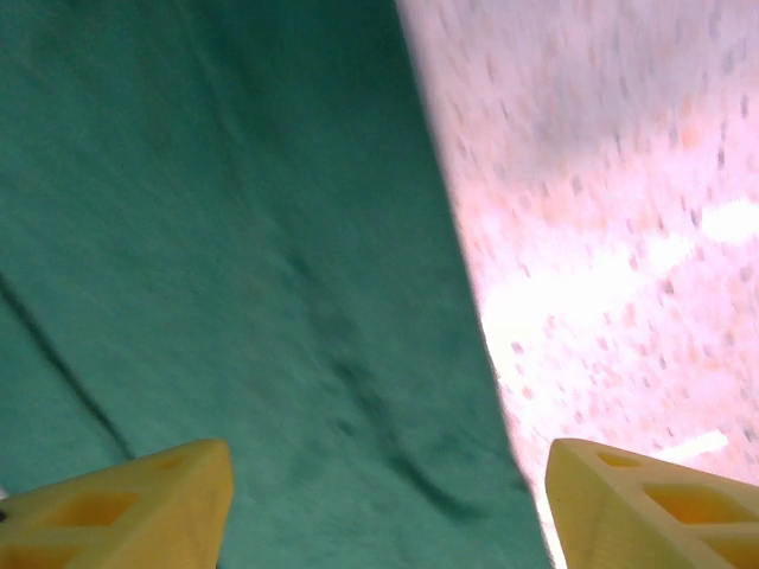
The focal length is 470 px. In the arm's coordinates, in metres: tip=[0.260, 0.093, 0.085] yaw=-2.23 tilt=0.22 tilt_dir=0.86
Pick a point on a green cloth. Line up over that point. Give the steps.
Green cloth: at (230, 248)
Where the gripper would land: (434, 297)
Error right in the image ~ -0.075 m
Error up in the image ~ 0.013 m
Image right, in the arm's axes = (cos(yaw), sin(yaw)) = (cos(-2.23), sin(-2.23)) = (-0.612, -0.790)
Image up, in the arm's axes = (-sin(yaw), cos(yaw)) = (0.790, -0.612)
Move = error right * image right + error up * image up = -0.075 * (-0.612, -0.790) + 0.013 * (0.790, -0.612) = (0.056, 0.051) m
Goal = tip + move = (0.260, 0.093) + (0.056, 0.051) = (0.316, 0.144) m
Length of the move = sqrt(0.056**2 + 0.051**2) = 0.076 m
Lined up to begin with (within 0.02 m)? 0.076 >= 0.02, so no
